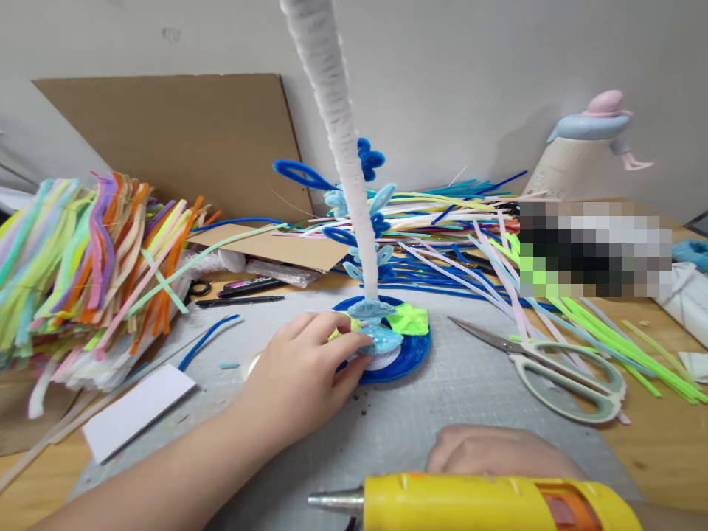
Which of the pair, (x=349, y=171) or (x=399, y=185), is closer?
(x=349, y=171)

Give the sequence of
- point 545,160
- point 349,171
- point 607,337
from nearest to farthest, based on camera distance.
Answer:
point 349,171 → point 607,337 → point 545,160

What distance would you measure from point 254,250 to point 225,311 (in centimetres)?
12.6

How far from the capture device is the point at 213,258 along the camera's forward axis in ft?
1.22

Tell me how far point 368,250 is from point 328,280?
159mm

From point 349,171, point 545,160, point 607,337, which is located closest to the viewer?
point 349,171

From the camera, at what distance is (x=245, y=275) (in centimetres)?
39.8

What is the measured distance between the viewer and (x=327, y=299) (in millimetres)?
342

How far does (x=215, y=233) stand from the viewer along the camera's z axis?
42.4 centimetres

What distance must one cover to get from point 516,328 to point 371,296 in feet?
0.59

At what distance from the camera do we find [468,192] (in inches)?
16.93

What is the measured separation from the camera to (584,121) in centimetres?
30.6

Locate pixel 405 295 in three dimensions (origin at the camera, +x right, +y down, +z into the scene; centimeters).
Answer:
(7.4, 5.7, 33.3)

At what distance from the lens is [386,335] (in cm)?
25.4

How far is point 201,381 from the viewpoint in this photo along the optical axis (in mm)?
273

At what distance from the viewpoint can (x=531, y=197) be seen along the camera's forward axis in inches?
15.88

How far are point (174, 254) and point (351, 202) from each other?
0.32 meters

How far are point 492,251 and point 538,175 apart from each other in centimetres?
20.8

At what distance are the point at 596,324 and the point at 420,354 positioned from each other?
0.21m

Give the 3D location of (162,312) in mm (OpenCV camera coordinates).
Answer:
(-249, 82, 319)

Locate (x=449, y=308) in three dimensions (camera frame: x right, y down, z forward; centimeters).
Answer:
(12.8, 7.6, 30.7)

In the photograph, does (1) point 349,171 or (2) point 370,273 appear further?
(2) point 370,273
